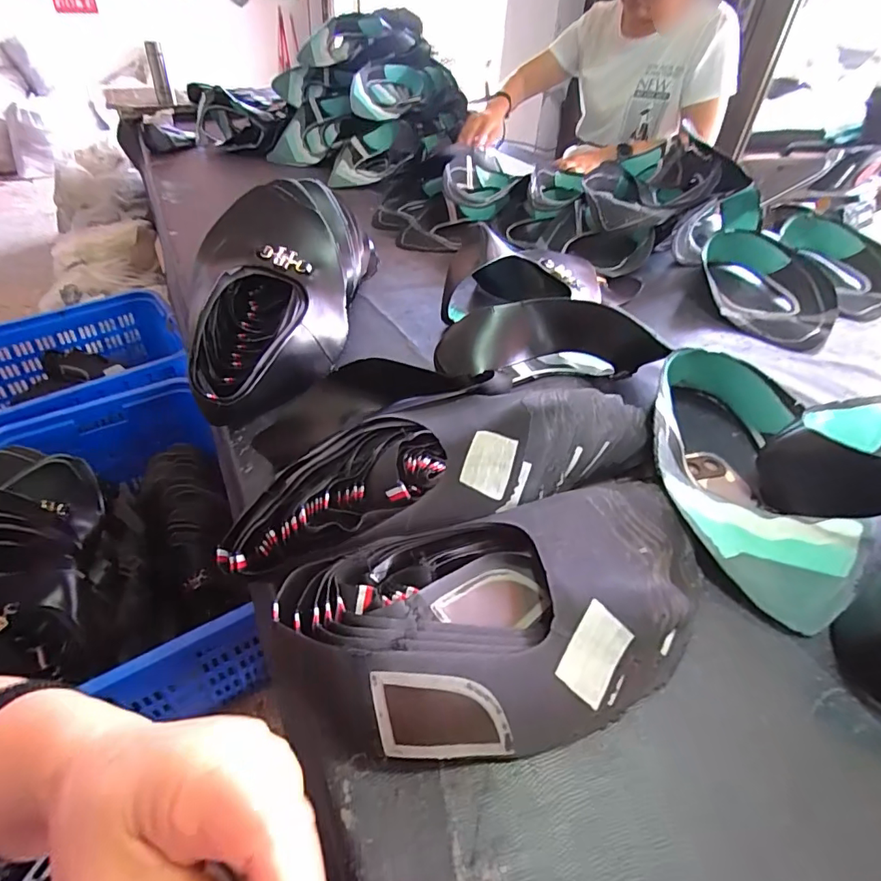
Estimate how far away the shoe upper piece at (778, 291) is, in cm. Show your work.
Opposite edges: (702, 251), (833, 328)
Actual size: about 21.0 cm
Size in the image = sqrt((833 - 702)^2 + (328 - 251)^2) = 152 px
Focal length: about 500 px
Distance = focal length * actual size / size in the image = 500 * 21.0 / 152 = 69.1 cm
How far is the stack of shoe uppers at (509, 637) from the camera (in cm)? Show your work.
Opposite edges: (275, 681), (698, 567)
Actual size: about 26.9 cm
Size in the image = sqrt((698 - 275)^2 + (681 - 567)^2) = 438 px
Distance = focal length * actual size / size in the image = 500 * 26.9 / 438 = 30.7 cm
